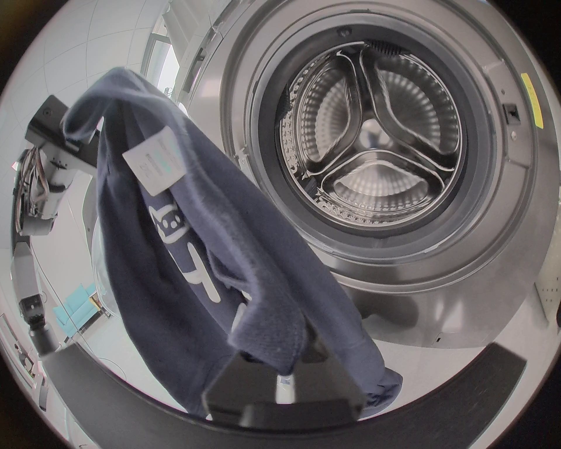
In terms of distance to the camera, between pixel [381, 246] and the drum at [374, 141] the larger belongs to the drum at [374, 141].
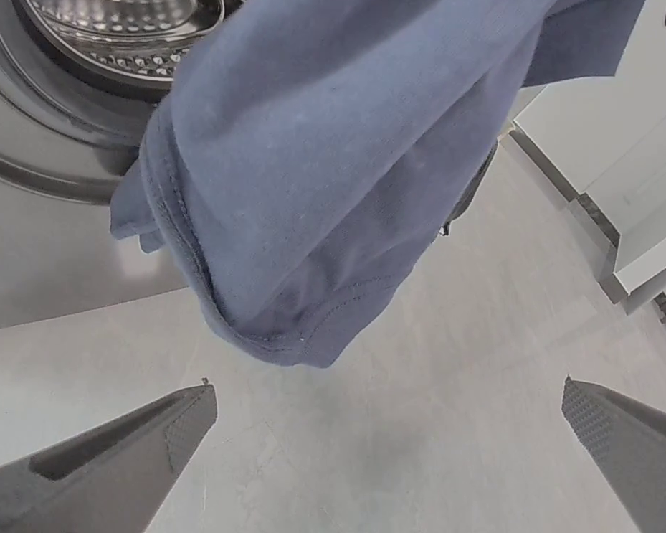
In terms of distance to the camera, between pixel [250, 423] and pixel [555, 472] the larger belongs to pixel [555, 472].
